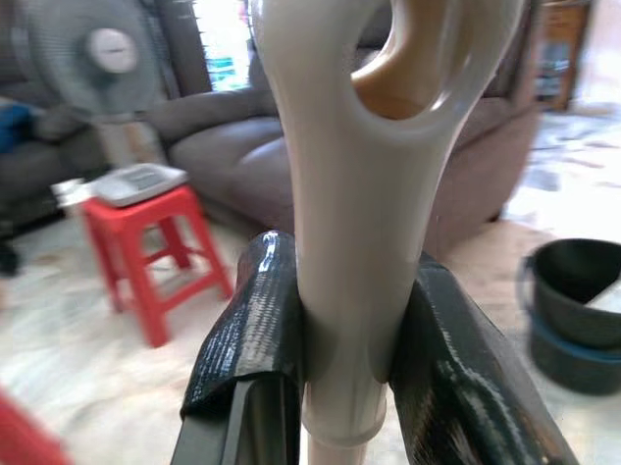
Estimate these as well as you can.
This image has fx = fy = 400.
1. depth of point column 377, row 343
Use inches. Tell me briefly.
The camera sees point column 377, row 343 at a depth of 2.8in.
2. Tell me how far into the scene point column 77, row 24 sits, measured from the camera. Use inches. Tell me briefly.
Measured from the camera, point column 77, row 24 is 35.6in away.
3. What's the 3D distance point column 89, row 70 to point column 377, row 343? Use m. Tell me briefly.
Measured in 3D, the distance from point column 89, row 70 to point column 377, row 343 is 1.109m.
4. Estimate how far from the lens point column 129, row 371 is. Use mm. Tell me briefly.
Point column 129, row 371 sits 1048mm from the camera.
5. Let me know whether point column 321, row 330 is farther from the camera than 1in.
Yes.
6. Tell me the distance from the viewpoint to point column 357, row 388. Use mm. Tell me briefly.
The camera is separated from point column 357, row 388 by 80mm.
